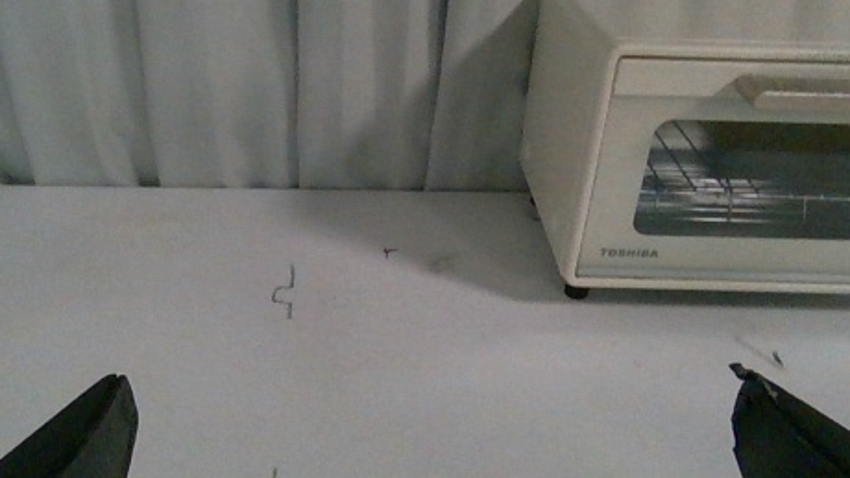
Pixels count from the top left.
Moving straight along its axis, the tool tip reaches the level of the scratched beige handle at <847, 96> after 325mm.
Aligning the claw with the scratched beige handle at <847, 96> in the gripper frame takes 277mm right and 76mm down.
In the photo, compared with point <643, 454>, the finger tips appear higher.
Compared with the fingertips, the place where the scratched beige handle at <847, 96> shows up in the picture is higher.
